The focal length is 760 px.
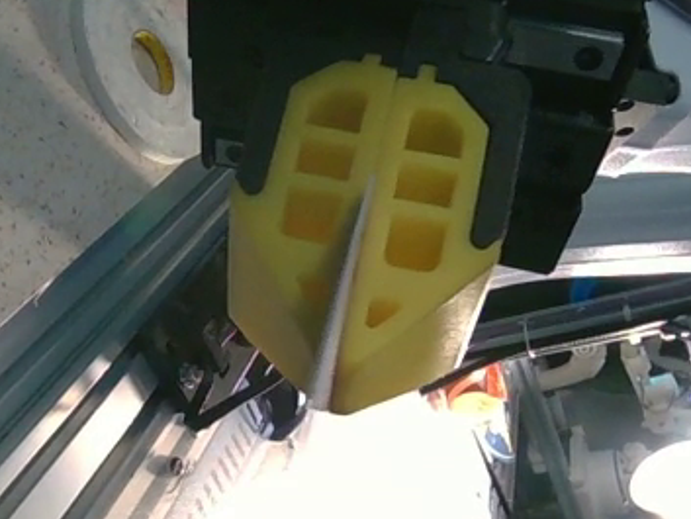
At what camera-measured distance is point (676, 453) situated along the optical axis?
94.6 centimetres

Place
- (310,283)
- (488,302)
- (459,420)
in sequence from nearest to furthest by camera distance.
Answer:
(310,283)
(488,302)
(459,420)

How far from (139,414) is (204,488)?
0.214 feet

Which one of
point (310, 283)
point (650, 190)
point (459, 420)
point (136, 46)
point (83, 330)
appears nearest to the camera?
point (310, 283)

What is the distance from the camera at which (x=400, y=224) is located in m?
0.14

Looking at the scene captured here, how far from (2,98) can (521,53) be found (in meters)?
0.27

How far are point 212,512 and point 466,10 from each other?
34.3 cm

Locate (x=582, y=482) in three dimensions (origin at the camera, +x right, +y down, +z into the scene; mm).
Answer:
(411, 391, 1357)

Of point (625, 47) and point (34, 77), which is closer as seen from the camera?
point (625, 47)

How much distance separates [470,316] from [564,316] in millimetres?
643

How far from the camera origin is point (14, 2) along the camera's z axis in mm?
380

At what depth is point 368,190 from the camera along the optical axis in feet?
0.46

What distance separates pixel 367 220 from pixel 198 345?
0.31 metres

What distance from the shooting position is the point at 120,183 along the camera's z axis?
0.42 m

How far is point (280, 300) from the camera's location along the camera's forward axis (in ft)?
0.44

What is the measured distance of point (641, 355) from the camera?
1223 millimetres

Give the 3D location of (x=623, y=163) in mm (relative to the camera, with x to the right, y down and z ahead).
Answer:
(110, -38, 320)

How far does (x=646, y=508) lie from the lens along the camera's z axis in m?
0.93

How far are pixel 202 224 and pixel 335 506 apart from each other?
0.23 m

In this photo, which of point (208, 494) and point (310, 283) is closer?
point (310, 283)

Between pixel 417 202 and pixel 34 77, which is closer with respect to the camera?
pixel 417 202

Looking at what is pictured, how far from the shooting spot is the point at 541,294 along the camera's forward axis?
76.9 cm

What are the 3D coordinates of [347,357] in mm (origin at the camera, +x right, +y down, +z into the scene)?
(0, 17, 129)
